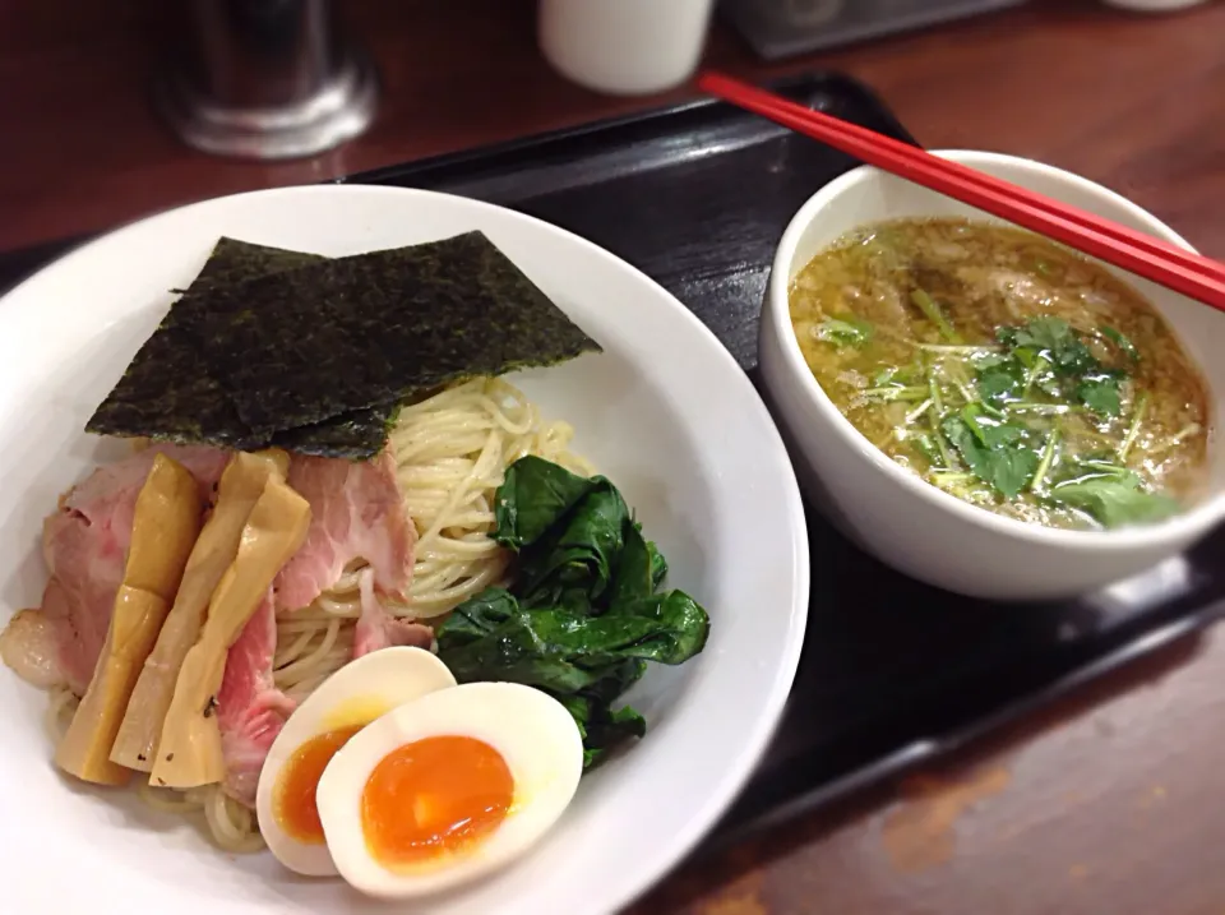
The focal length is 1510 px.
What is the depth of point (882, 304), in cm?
36.1
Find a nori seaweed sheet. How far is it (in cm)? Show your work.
Location: (332, 343)
Endpoints: (95, 412), (550, 301)
Size in the image = sqrt((550 - 95)^2 + (412 - 301)^2) = 468 px
Physical size ≈ 10.6 cm
Depth = focal length * physical size / size in the image = 1510 * 10.6 / 468 = 34.2 cm
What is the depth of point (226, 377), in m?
0.332
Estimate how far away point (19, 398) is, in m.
0.335
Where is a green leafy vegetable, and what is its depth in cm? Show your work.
Location: (573, 602)
Endpoints: (532, 457), (614, 745)
Size in the image = sqrt((614 - 532)^2 + (745 - 457)^2) = 299 px
Physical size ≈ 6.5 cm
Depth = focal length * physical size / size in the image = 1510 * 6.5 / 299 = 32.8 cm
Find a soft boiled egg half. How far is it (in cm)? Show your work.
Location: (448, 788)
Endpoints: (328, 846), (573, 724)
Size in the image = sqrt((573 - 328)^2 + (846 - 724)^2) = 274 px
Physical size ≈ 5.4 cm
Depth = focal length * physical size / size in the image = 1510 * 5.4 / 274 = 29.8 cm
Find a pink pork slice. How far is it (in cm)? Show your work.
Location: (98, 554)
Endpoints: (42, 666), (160, 444)
Size in the image = sqrt((160 - 42)^2 + (666 - 444)^2) = 251 px
Physical size ≈ 5.4 cm
Depth = focal length * physical size / size in the image = 1510 * 5.4 / 251 = 32.5 cm
